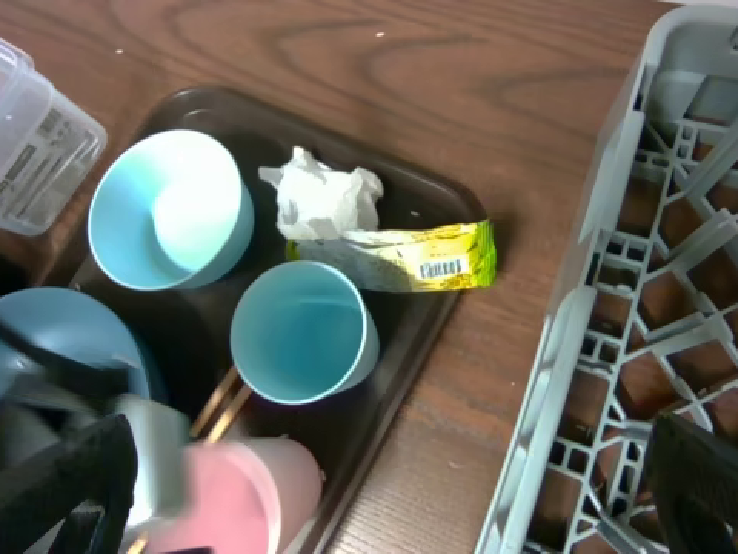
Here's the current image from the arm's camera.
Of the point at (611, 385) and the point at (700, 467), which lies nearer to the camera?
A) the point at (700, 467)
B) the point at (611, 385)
A)
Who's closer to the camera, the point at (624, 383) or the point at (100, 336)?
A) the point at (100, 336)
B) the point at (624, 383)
B)
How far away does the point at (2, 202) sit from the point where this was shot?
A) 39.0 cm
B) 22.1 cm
A)
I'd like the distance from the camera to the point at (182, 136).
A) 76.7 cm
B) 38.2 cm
B)
